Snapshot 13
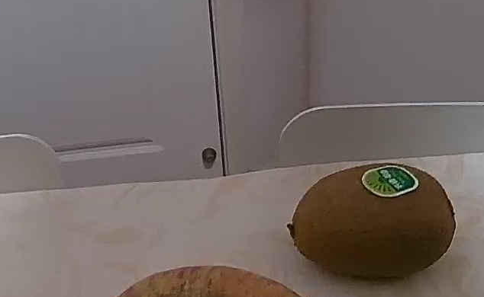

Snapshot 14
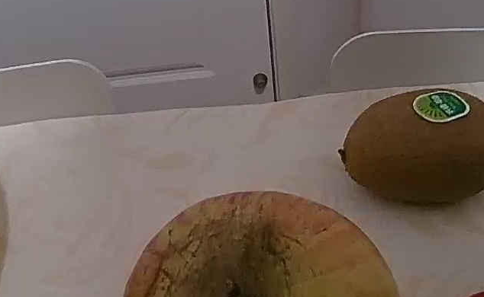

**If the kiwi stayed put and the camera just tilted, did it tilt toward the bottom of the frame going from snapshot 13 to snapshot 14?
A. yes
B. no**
A. yes

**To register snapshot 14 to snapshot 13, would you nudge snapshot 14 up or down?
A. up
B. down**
B. down

